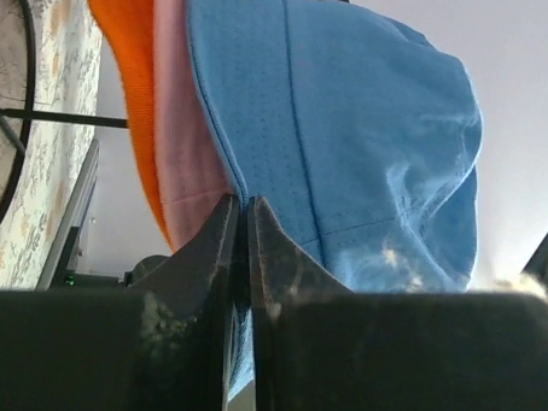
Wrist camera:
**If this image were projected onto a thin screen and watched from behind the screen, would the pink hat located at (192, 177) appear to the right or left of the blue hat located at (344, 121)?**
Right

**After turning the image 90 degrees clockwise, is the blue hat located at (344, 121) above or below the pink hat located at (192, 177)?**
Below

